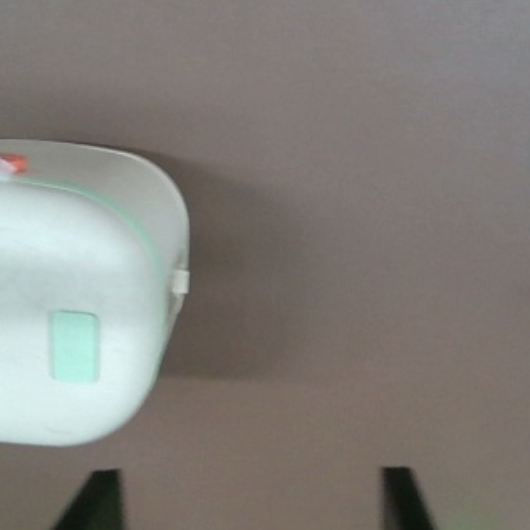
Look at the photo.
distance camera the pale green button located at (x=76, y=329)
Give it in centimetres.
Looks like 35.8 cm.
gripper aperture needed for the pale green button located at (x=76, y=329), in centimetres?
Approximately 2.5 cm.
